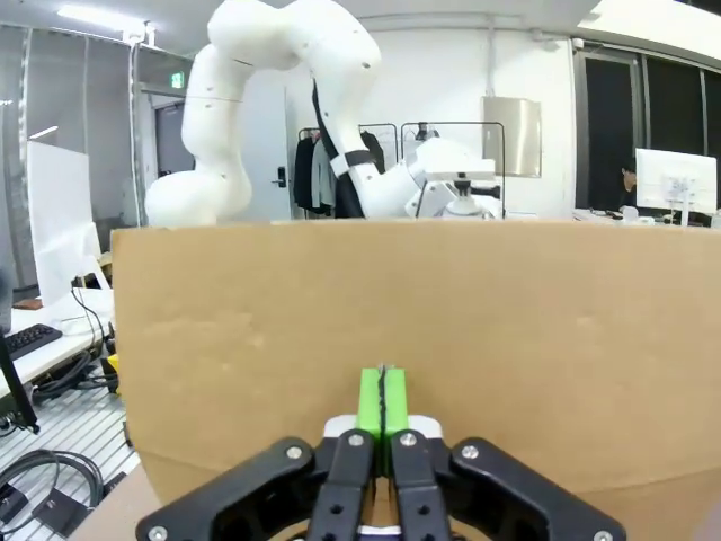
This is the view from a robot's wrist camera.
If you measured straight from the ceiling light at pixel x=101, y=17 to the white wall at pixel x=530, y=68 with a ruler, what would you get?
about 3915 millimetres
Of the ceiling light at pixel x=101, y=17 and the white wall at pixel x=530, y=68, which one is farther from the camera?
the white wall
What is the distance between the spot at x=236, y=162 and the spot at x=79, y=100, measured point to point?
about 2932 millimetres
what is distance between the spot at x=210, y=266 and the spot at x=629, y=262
about 166 millimetres
